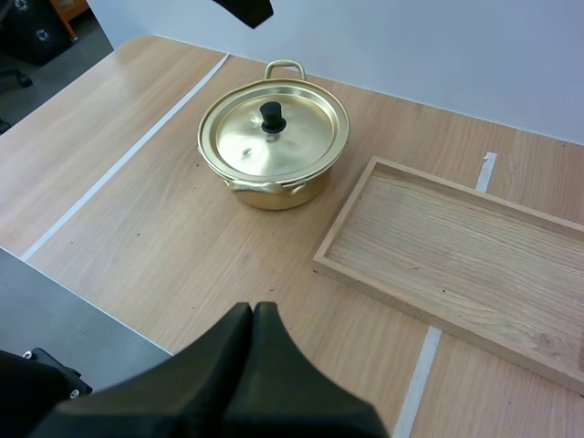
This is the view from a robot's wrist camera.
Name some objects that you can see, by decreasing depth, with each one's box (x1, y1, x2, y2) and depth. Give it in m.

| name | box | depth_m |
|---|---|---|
| gold metal pot | [198, 60, 349, 210] | 0.378 |
| wooden tray | [315, 157, 584, 394] | 0.346 |

